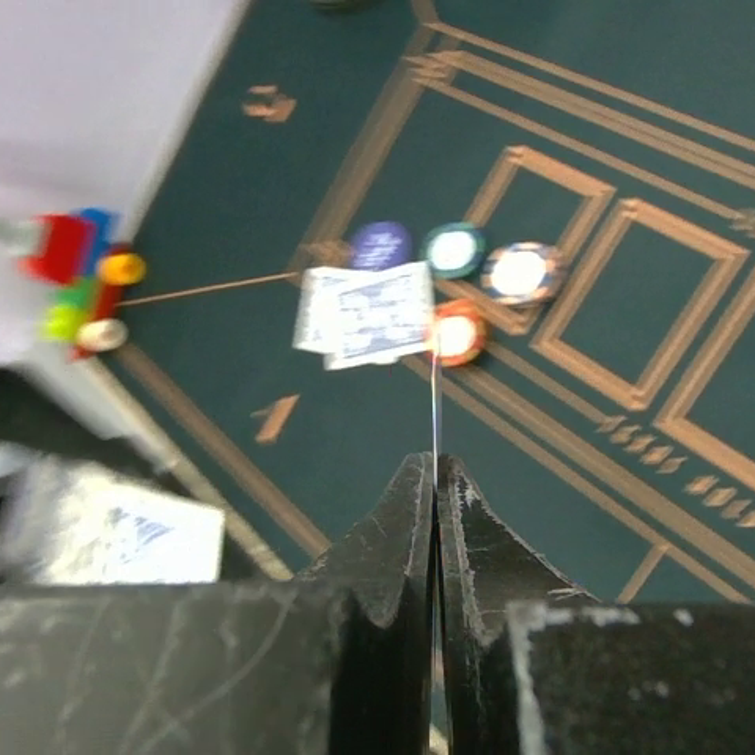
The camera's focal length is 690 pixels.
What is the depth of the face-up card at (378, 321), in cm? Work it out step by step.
True size ~ 6.6 cm
Opposite edges: (372, 274), (384, 362)
Size in the image = sqrt((384 - 372)**2 + (362 - 274)**2) = 89 px
Distance from the camera = focal length * true size / size in the image = 690 * 6.6 / 89 = 51.2 cm
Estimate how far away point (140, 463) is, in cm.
30.8
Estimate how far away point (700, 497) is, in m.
0.380
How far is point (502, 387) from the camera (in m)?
0.448
